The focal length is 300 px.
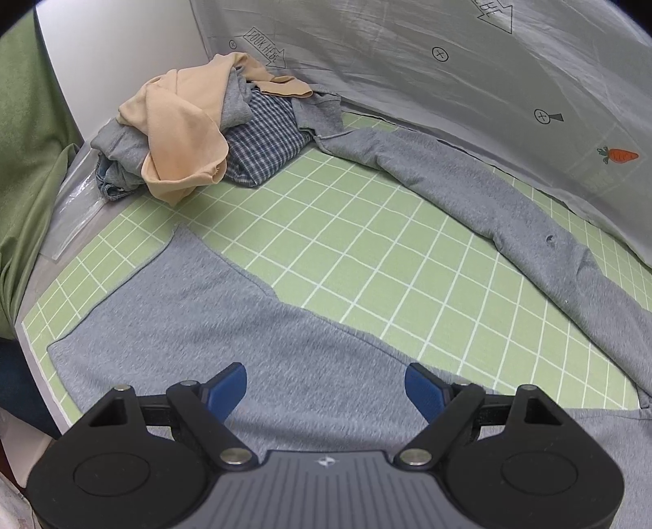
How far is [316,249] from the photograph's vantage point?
0.310 m

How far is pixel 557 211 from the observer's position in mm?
363

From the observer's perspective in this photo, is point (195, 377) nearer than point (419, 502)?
No

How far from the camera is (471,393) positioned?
0.289 ft

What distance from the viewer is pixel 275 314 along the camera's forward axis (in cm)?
26.0

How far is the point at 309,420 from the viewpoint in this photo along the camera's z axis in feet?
0.691

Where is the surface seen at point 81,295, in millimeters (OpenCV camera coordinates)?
(-296, 0, 282)

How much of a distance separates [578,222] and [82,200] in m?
0.833

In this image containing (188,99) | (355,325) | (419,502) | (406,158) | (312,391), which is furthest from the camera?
(406,158)

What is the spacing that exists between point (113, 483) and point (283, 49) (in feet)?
2.378

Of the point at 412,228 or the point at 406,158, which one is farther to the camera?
the point at 406,158

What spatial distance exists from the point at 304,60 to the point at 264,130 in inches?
11.28

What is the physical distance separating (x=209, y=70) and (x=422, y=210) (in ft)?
1.190

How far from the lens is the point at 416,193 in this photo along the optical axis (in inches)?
14.37

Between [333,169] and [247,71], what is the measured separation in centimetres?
26.1

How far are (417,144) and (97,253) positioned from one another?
1.686 ft

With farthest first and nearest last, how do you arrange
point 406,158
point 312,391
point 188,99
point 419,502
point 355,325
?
point 406,158 > point 188,99 > point 355,325 > point 312,391 > point 419,502

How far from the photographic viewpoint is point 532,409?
77 millimetres

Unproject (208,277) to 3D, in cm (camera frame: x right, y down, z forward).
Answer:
(-11.7, -1.8, 29.1)

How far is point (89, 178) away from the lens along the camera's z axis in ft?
1.379

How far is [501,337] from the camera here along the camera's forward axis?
0.824ft

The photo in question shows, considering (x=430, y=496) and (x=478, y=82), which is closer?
(x=430, y=496)

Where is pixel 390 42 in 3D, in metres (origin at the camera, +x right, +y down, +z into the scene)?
(0.112, -0.426, 0.370)
